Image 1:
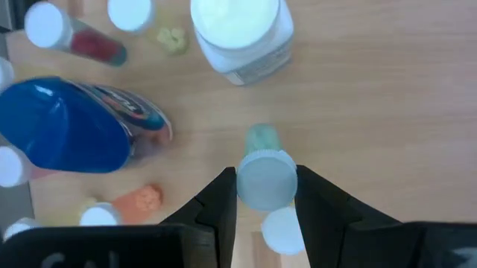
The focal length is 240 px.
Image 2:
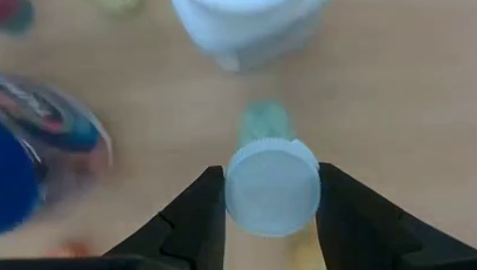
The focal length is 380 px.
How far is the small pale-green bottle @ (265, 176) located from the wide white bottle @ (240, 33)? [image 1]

~6.1 cm

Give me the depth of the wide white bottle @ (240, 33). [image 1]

~10.2 cm

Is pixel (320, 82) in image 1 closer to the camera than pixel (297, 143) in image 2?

no

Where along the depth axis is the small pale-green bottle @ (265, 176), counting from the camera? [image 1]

~9.8 cm

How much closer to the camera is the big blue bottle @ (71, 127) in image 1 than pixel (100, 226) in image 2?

7.0 cm

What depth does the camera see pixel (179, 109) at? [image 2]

~17.5 cm

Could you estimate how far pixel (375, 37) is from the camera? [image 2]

~16.7 cm

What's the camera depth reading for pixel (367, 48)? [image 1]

~17.2 cm

